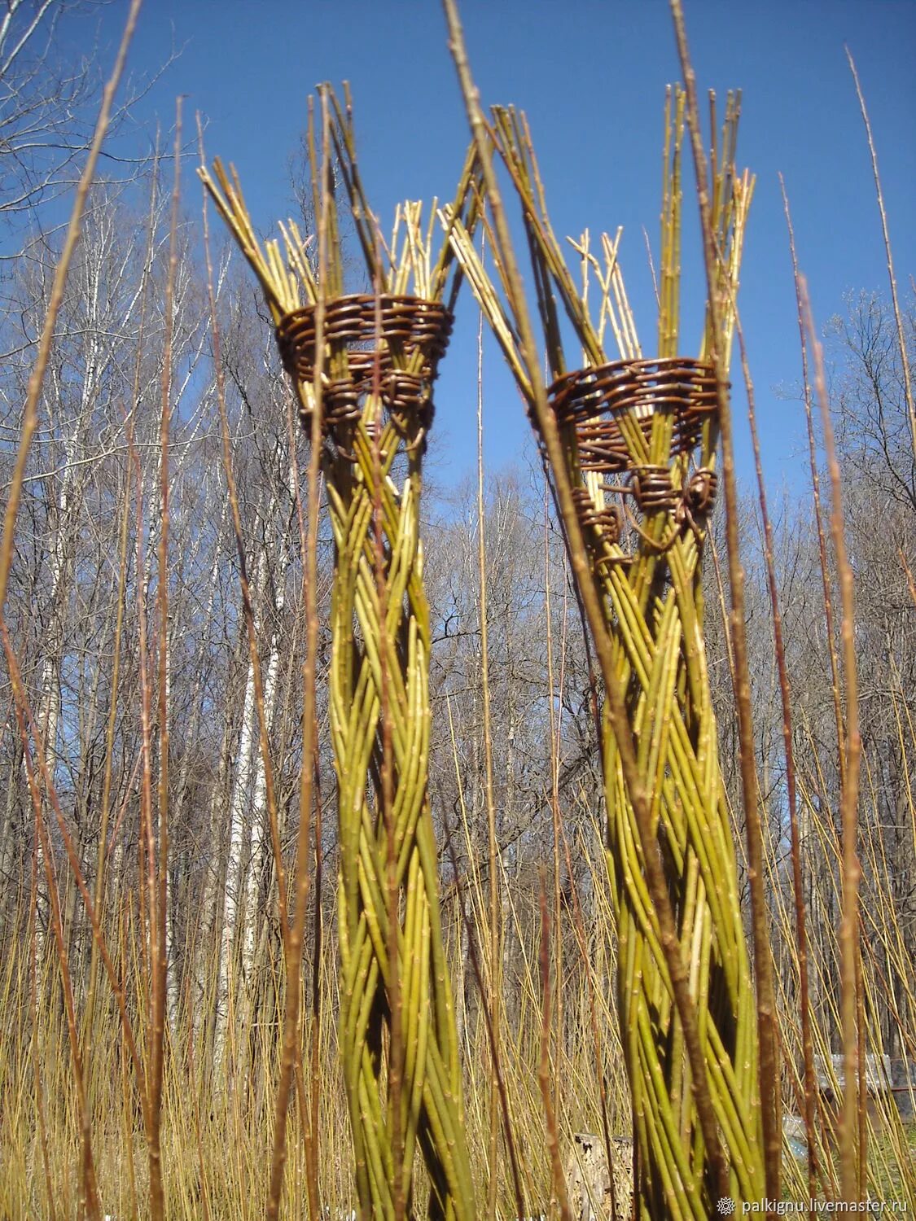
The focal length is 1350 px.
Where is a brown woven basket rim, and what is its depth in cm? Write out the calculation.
Pixel: (366, 302)
Endpoints: (283, 314), (446, 305)
Apparent size = √((446 − 283)² + (314 − 305)²) = 163 px
Real size ≈ 17.0 cm
Depth = focal length × real size / apparent size = 1350 × 17.0 / 163 = 140.8 cm
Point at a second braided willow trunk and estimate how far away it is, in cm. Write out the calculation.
Pixel: (650, 663)
Endpoints: (522, 116), (701, 1218)
Apparent size = √((701 − 522)² + (1218 − 116)²) = 1116 px
Real size ≈ 110.2 cm
Depth = focal length × real size / apparent size = 1350 × 110.2 / 1116 = 133.3 cm
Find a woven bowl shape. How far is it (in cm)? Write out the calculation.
Pixel: (635, 400)
Endpoints: (558, 422), (715, 387)
Apparent size = √((715 − 558)² + (422 − 387)²) = 161 px
Real size ≈ 16.3 cm
Depth = focal length × real size / apparent size = 1350 × 16.3 / 161 = 136.7 cm
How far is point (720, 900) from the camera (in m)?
1.275
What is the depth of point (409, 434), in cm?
144.0
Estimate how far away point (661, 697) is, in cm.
131.0
